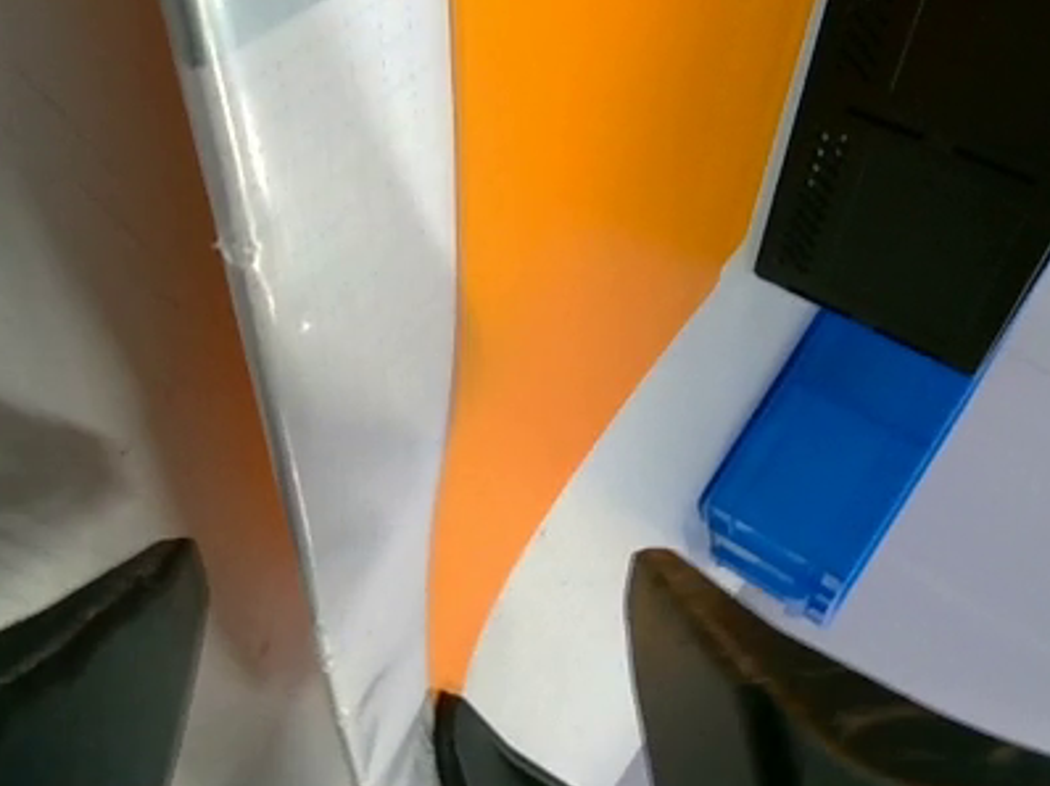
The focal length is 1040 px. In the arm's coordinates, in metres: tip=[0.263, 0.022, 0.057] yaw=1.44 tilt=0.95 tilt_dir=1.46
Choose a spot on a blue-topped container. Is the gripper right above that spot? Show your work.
Blue-topped container: at (840, 441)
Spot straight below the gripper: (317, 509)
Offset right in the picture: about 0.342 m
Offset up in the picture: about -0.288 m (measured parallel to the ground, though from here the point appears above the landing spot)
Picture right, in the arm's axes = (cos(yaw), sin(yaw)) = (cos(1.44), sin(1.44)) = (0.130, 0.991)
Picture up, in the arm's axes = (-sin(yaw), cos(yaw)) = (-0.991, 0.130)
Move = offset right * picture right + offset up * picture up = 0.342 * (0.130, 0.991) + (-0.288) * (-0.991, 0.130) = (0.330, 0.301) m
Target = tip + move = (0.263, 0.022) + (0.330, 0.301) = (0.593, 0.323) m
Distance to move = sqrt(0.330^2 + 0.301^2) = 0.447 m
Lined up (within 0.02 m)? 0.447 >= 0.02, so no
